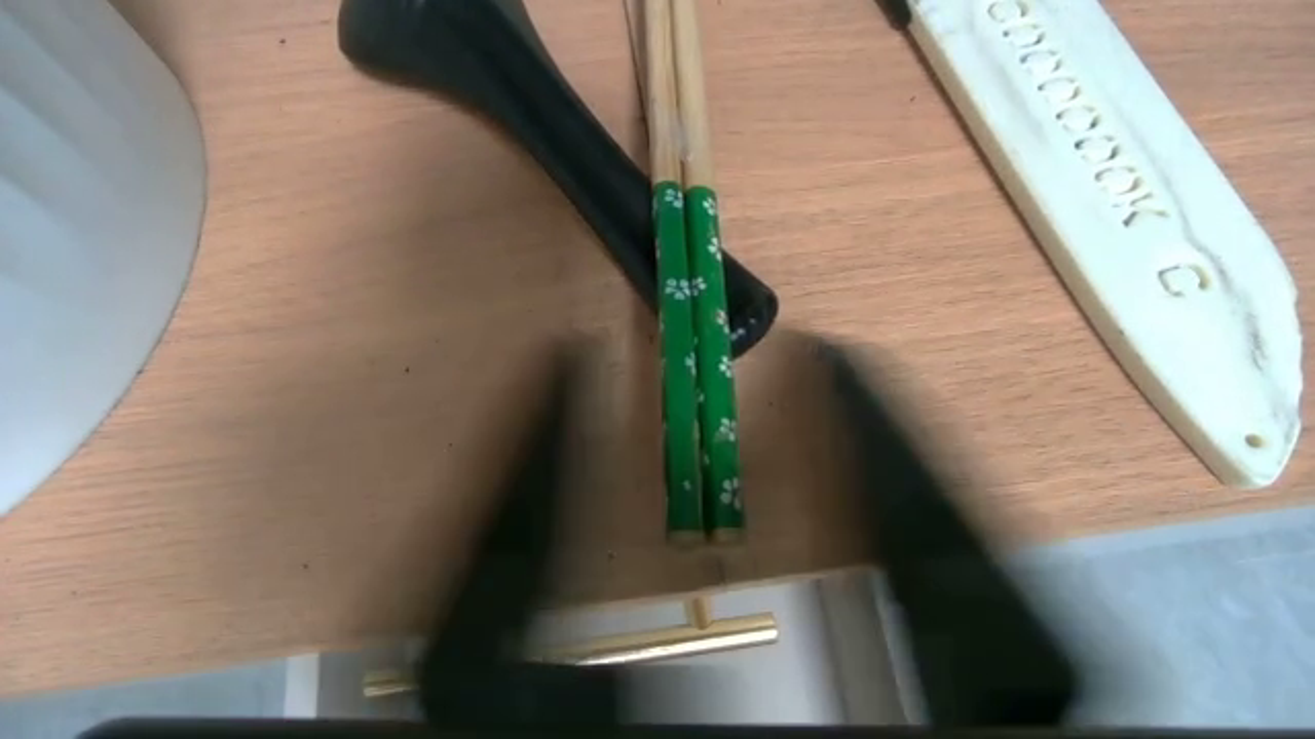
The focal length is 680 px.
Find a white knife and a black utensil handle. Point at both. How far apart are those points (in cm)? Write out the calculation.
White knife: at (1110, 185), depth ≈ 15.8 cm
Black utensil handle: at (555, 144), depth ≈ 16.0 cm
Difference in the image plane ≈ 13.2 cm
Depth difference = 16.0 - 15.8 = 0.2 cm
Total distance = √(difference in the image plane² + depth difference²) = √(13.2² + 0.2²) = 13.2 cm
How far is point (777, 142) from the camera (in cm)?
18.1
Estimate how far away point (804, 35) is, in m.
0.194
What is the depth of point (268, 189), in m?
0.177
